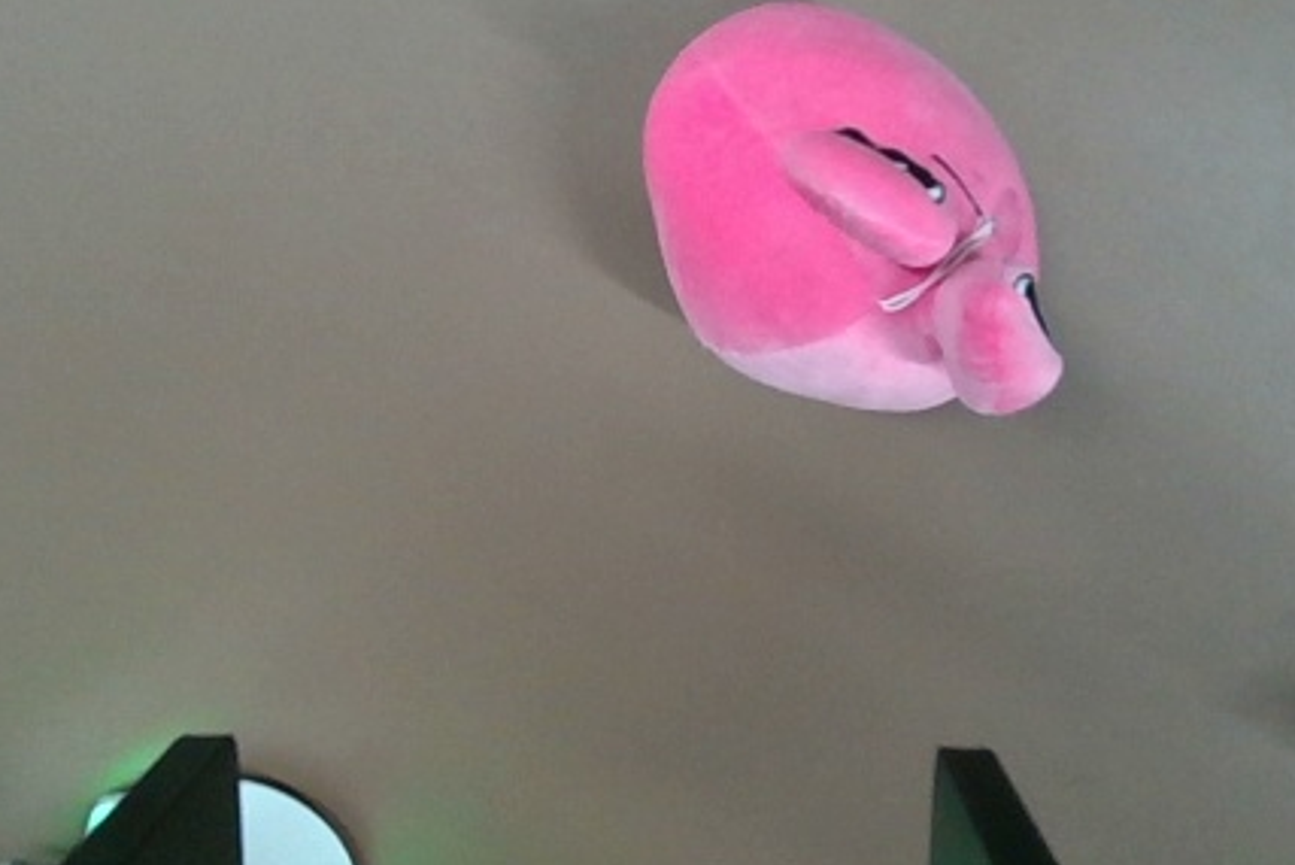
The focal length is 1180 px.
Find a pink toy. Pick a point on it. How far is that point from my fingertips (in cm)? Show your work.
Where the fingertips would meet: pixel (586, 819), depth ≈ 16.4 cm
Pink toy: pixel (844, 217), depth ≈ 38.2 cm
Ahead = object depth − fingertip depth = 38.2 − 16.4 = 21.8 cm
Right of the fingertips ≈ 7.0 cm
Down from the fingertips ≈ -11.3 cm
Distance = √(ahead² + right² + down²) = √(21.8² + 7.0² + (-11.3)²) = 25.5 cm
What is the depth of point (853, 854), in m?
0.688
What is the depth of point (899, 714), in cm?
65.3
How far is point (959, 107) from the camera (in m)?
0.453
